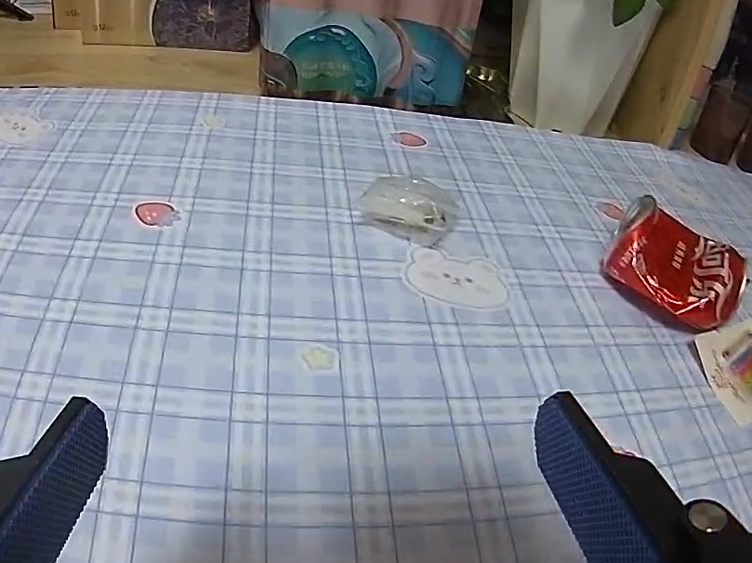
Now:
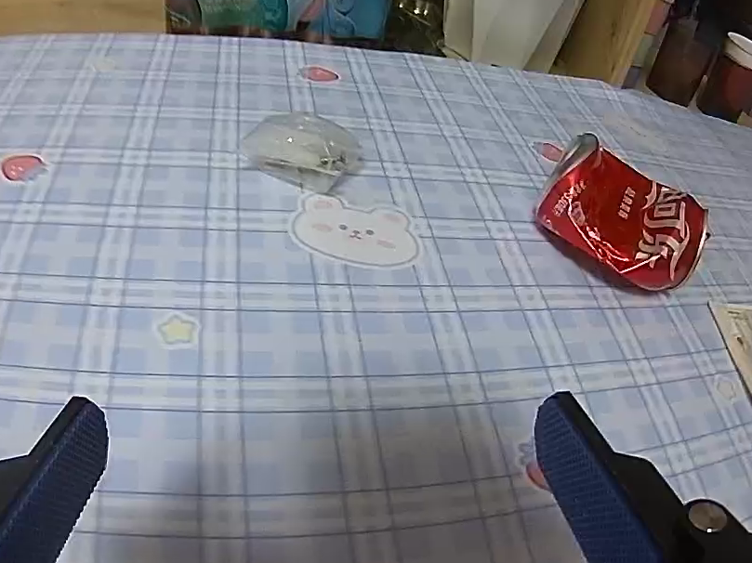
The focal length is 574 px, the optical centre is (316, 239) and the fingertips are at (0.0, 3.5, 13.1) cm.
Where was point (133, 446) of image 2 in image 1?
[290, 454]
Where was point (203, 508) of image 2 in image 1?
[355, 503]
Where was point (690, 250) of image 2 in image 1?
[732, 294]
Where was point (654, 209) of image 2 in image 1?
[702, 259]
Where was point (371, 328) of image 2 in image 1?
[477, 359]
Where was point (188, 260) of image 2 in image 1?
[321, 300]
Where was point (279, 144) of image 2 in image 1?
[392, 204]
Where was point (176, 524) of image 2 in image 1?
[333, 516]
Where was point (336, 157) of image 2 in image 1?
[439, 215]
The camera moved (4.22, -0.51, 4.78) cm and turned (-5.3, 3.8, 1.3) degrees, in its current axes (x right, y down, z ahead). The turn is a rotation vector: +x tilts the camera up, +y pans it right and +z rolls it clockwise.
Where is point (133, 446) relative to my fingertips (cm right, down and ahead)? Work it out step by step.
Same point in image 1: (290, 454)
Lens distortion: too large to triangulate
Depth by eye ≈ 19.1 cm
Right of the camera ≈ -6.6 cm
Down from the camera ≈ 7.5 cm
Offset = (right, down, depth) − fingertips = (-6.6, 7.5, 19.1) − (0.0, 3.5, 13.1) = (-6.6, 4.0, 6.0) cm
Would closing now pinch that exact spot? no
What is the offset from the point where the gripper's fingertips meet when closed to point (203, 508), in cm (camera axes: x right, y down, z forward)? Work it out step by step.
Same point in image 1: (355, 503)
Lens distortion: too large to triangulate
Depth by eye ≈ 17.9 cm
Right of the camera ≈ -3.9 cm
Down from the camera ≈ 9.2 cm
Offset = (right, down, depth) − fingertips = (-3.9, 9.2, 17.9) − (0.0, 3.5, 13.1) = (-3.9, 5.7, 4.8) cm
Would closing now pinch that exact spot? no
